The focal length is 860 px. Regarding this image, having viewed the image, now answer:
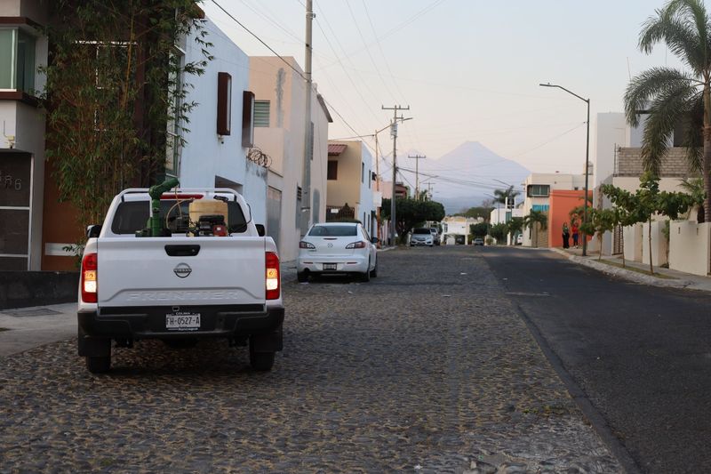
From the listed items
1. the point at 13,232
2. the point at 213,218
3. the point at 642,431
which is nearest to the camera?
the point at 642,431

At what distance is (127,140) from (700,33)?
22281 mm

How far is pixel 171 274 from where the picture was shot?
7797 mm

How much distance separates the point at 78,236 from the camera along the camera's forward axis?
56.3ft

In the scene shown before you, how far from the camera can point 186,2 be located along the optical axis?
15023mm

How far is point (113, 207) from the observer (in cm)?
994

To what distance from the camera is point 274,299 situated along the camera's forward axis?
8.05m

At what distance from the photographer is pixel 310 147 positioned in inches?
1119

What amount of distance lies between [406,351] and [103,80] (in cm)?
810

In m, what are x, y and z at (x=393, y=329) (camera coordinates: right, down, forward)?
(0.55, 1.34, 12.41)

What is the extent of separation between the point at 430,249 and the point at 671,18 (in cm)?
2574

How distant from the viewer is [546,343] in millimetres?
11242

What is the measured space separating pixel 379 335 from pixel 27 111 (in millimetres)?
8749

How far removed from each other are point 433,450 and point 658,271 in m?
25.5

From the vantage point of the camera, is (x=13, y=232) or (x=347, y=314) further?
(x=13, y=232)

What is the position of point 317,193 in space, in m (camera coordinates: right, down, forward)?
(-2.01, -2.31, 45.66)

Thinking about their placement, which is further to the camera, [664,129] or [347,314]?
[664,129]

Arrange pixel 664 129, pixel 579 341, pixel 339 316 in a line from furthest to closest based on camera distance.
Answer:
pixel 664 129 → pixel 339 316 → pixel 579 341

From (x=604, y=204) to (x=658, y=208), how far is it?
28469mm

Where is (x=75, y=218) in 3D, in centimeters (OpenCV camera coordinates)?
(-565, -38, 1731)

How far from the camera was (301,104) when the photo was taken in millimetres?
40094

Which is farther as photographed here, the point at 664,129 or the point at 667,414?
the point at 664,129

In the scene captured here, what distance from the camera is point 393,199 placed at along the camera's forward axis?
64.2 metres
